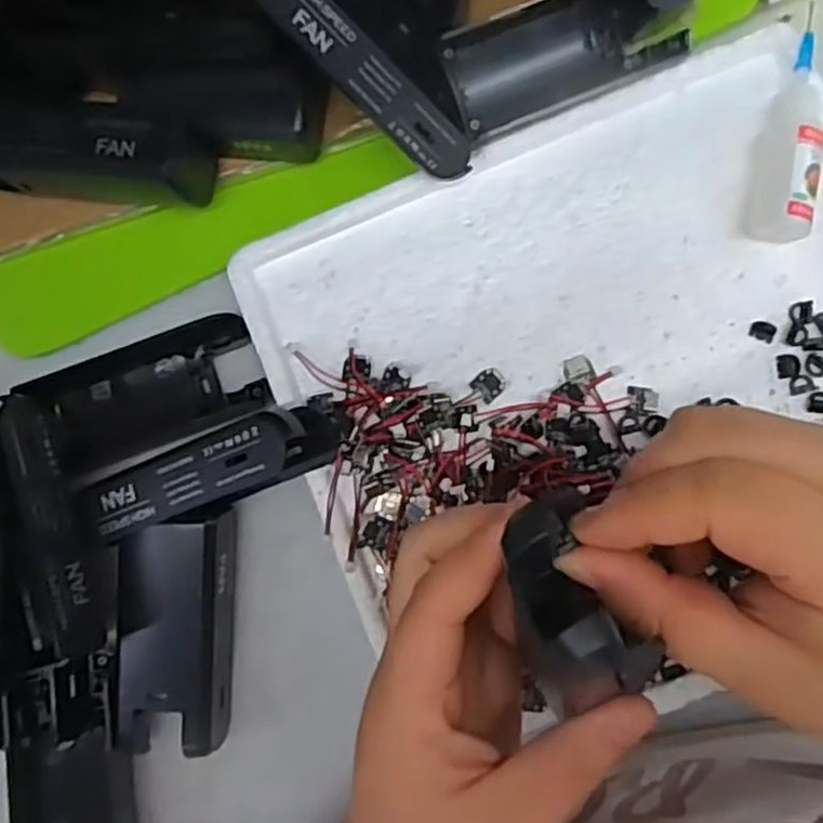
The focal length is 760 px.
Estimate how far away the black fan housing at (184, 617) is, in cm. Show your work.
Opposite edges: (190, 516), (187, 757)
Actual span ~ 10.7 cm
Apparent span = sqrt((190 - 187)**2 + (757 - 516)**2) = 241 px
Depth = focal length * actual span / apparent span = 760 * 10.7 / 241 = 33.7 cm
